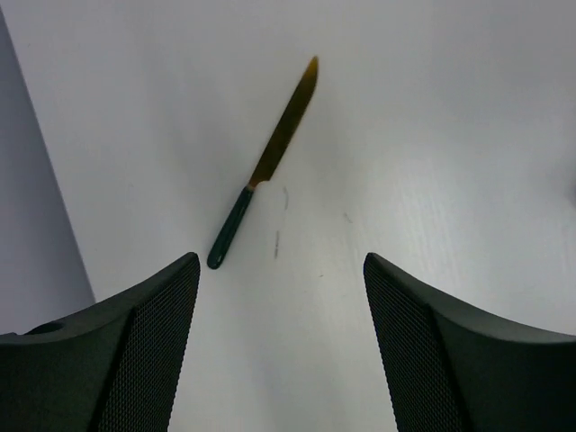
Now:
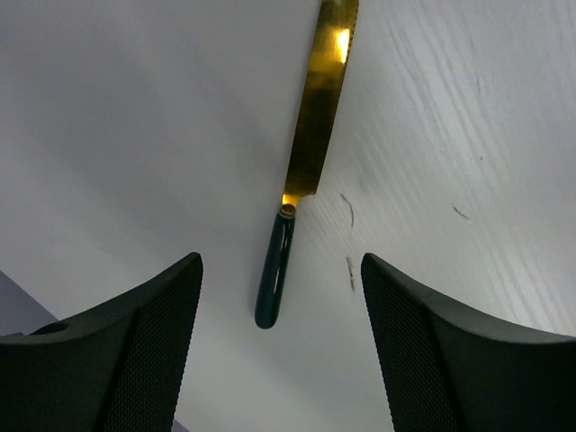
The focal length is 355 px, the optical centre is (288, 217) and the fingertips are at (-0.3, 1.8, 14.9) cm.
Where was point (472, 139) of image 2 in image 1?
[365, 172]
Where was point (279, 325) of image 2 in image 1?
[222, 268]
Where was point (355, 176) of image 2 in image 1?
[294, 178]
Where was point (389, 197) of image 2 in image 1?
[311, 198]
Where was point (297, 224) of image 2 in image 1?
[252, 199]
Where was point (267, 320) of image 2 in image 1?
[215, 263]
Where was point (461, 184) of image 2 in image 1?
[353, 201]
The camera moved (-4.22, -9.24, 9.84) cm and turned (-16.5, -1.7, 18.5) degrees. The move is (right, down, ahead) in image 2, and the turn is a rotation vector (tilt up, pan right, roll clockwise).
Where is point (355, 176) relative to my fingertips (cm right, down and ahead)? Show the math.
Same point in image 1: (294, 178)
Lens distortion: small
Corrected for the turn = (294, 178) rotated by (16.5, 1.7, -18.5) degrees = (274, 68)
Disparity in y = 68 - 176 = -108 px
Pixels from centre = 68 - 217 = -149 px
Depth = (focal length × move down - pixels from centre × move ahead) / disparity = (355 × (-9.24) - (-149) × 9.84) / (-108) = (-3280.2 - (-1466.16)) / (-108) = -1814.04 / (-108) = 16.8 cm
Right of the camera = (x - centre x) × depth / focal length = (355 - 288) × 16.8 / 355 = 3.2 cm
Down from the camera = (y - centre y) × depth / focal length = (176 - 217) × 16.8 / 355 = -1.9 cm
From the fingertips = (right, down, depth) - fingertips = (3.2, -1.9, 16.8) - (-0.3, 1.8, 14.9) = (3.5, -3.7, 1.9) cm
Would the fingertips close on that exact spot? no
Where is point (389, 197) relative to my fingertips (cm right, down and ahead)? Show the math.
Same point in image 1: (311, 198)
Lens distortion: small
Corrected for the turn = (311, 198) rotated by (16.5, 1.7, -18.5) degrees = (298, 84)
Disparity in y = 84 - 197 = -113 px
Pixels from centre = 84 - 217 = -133 px
Depth = (focal length × move down - pixels from centre × move ahead) / disparity = (355 × (-9.24) - (-133) × 9.84) / (-113) = (-3280.2 - (-1308.72)) / (-113) = -1971.48 / (-113) = 17.4 cm
Right of the camera = (x - centre x) × depth / focal length = (389 - 288) × 17.4 / 355 = 5.0 cm
Down from the camera = (y - centre y) × depth / focal length = (197 - 217) × 17.4 / 355 = -1.0 cm
From the fingertips = (right, down, depth) - fingertips = (5.0, -1.0, 17.4) - (-0.3, 1.8, 14.9) = (5.3, -2.8, 2.5) cm
Would the fingertips close on that exact spot? no
